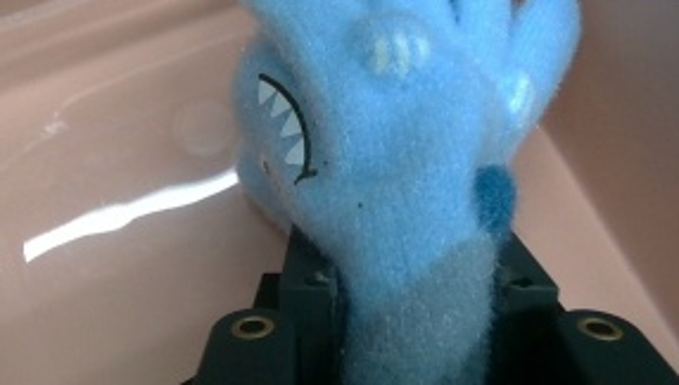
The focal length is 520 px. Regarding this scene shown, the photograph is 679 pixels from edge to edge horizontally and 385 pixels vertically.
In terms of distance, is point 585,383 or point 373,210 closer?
point 585,383

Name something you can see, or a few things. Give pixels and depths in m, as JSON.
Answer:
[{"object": "blue glove", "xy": [404, 129], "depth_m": 0.086}]

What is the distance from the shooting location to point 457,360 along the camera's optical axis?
0.244ft

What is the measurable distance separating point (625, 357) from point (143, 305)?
110mm

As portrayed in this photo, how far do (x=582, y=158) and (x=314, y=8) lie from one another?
0.098 meters

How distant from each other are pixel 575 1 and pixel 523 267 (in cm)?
6.6

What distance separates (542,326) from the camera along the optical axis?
76 mm

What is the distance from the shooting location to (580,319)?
0.073 meters

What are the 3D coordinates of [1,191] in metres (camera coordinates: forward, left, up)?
(0.135, 0.088, 0.000)

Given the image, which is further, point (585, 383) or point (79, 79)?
point (79, 79)

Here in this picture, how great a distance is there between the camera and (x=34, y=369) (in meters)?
0.124

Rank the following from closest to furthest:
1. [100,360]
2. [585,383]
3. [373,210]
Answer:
[585,383], [373,210], [100,360]

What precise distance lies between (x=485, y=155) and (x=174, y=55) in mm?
101

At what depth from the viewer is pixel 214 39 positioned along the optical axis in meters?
0.152

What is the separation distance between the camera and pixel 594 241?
0.146 m

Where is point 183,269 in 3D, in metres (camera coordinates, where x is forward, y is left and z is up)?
(0.135, 0.041, -0.020)

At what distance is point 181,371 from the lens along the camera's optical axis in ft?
0.419

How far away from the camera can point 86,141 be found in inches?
5.56
